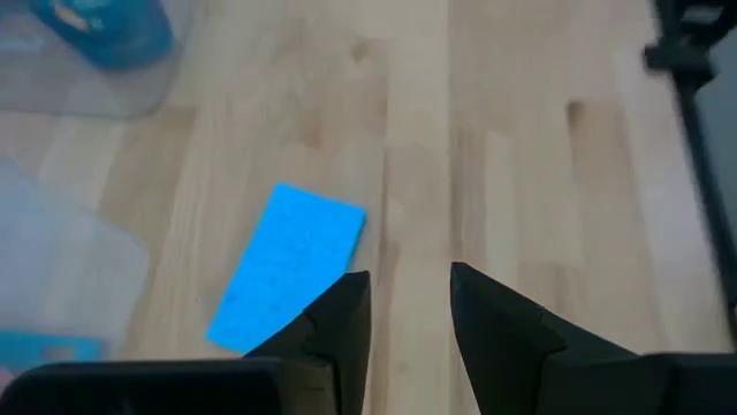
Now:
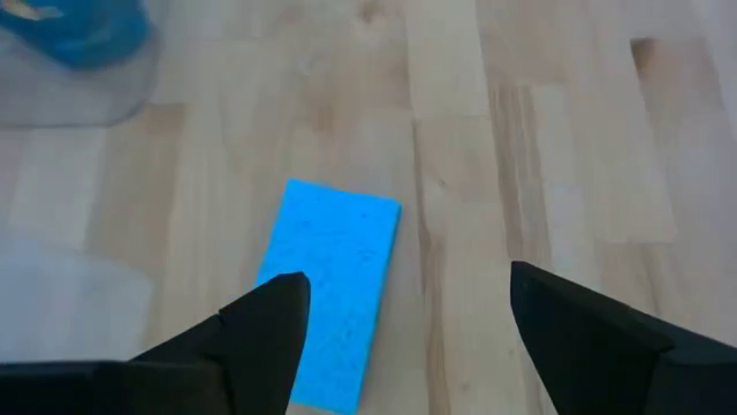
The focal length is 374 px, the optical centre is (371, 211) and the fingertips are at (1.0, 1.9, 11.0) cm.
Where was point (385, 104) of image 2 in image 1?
[364, 130]
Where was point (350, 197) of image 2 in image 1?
[325, 203]
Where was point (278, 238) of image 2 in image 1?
[261, 232]
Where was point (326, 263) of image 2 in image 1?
[299, 256]
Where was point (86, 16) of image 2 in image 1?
[124, 29]
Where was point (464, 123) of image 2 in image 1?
[427, 155]
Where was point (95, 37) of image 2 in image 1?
[127, 46]
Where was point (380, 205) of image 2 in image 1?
[348, 212]
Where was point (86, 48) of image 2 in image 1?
[119, 55]
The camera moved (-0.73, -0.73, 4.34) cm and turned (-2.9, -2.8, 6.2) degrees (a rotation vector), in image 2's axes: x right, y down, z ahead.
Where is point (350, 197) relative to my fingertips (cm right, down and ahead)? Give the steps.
Same point in image 1: (325, 203)
Lens distortion: small
With the camera's turn undone = (325, 203) rotated by (2.9, 2.8, -6.2) degrees = (342, 188)
Parallax in y = 188 − 197 = -9 px, too small to triangulate
Estimated depth ≈ 19.2 cm
Right of the camera = (x − centre x) × depth / focal length = (350 − 371) × 19.2 / 374 = -1.1 cm
Down from the camera = (y − centre y) × depth / focal length = (197 − 211) × 19.2 / 374 = -0.7 cm
Offset = (right, down, depth) − fingertips = (-1.1, -0.7, 19.2) − (1.0, 1.9, 11.0) = (-2.1, -2.6, 8.2) cm
Would closing now pinch that exact spot? no
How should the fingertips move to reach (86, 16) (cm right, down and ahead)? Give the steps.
Same point in image 1: (124, 29)
Lens distortion: small
With the camera's turn undone = (124, 29) rotated by (2.9, 2.8, -6.2) degrees = (125, 38)
Parallax in x = 125 − 86 = 39 px
Pixels from centre = 125 − 371 = -246 px
Depth = (focal length × move right − pixels from centre × move ahead) / parallax = (374 × (-0.73) − (-246) × 4.34) / 39 = (-273.02 − (-1067.64)) / 39 = 794.62 / 39 = 20.4 cm
Right of the camera ≈ -15.7 cm
Down from the camera ≈ -10.8 cm
Offset = (right, down, depth) − fingertips = (-15.7, -10.8, 20.4) − (1.0, 1.9, 11.0) = (-16.7, -12.7, 9.4) cm
Would closing now pinch that exact spot? no
